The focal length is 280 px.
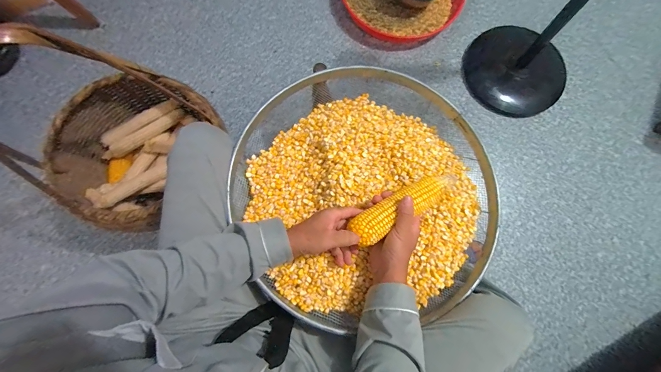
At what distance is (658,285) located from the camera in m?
0.868

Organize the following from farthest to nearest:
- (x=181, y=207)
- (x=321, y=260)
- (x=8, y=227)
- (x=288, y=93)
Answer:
(x=8, y=227), (x=288, y=93), (x=321, y=260), (x=181, y=207)

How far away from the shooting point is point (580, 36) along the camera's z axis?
105.5cm

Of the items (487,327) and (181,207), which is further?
(181,207)

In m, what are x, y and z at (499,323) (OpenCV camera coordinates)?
(0.245, 0.199, 0.402)

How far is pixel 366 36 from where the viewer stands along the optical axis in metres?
1.063

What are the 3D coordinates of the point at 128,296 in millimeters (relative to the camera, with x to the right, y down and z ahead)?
(-242, 133, 333)

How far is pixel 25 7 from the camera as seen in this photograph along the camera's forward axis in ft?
3.187

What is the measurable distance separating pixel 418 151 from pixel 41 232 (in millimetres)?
1135

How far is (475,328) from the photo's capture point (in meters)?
0.403

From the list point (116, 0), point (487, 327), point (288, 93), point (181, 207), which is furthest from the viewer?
point (116, 0)

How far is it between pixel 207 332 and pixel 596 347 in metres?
1.106

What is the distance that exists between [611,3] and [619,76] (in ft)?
1.085

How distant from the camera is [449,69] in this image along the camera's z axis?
1024 millimetres

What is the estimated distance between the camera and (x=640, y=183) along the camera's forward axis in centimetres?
93.9

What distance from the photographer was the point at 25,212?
2.839 feet

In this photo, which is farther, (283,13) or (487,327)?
(283,13)

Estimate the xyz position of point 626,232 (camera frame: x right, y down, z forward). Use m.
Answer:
(0.967, 0.152, 0.907)

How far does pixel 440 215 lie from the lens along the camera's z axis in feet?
1.719

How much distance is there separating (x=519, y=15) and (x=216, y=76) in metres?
1.171

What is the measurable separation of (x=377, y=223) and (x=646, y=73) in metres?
1.330

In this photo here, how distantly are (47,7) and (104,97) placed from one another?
0.712m

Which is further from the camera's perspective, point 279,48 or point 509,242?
point 279,48
